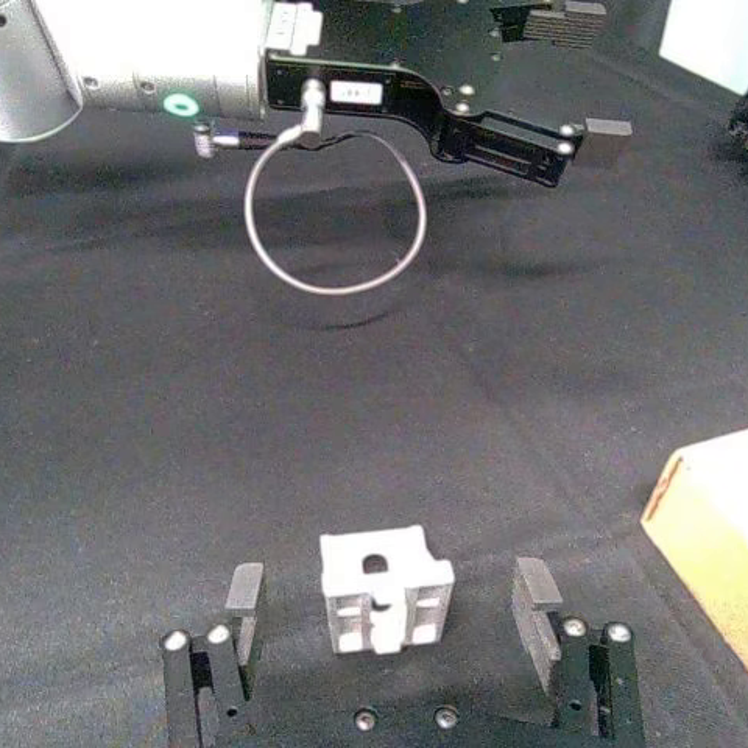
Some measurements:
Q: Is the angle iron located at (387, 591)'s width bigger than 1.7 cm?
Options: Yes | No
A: Yes
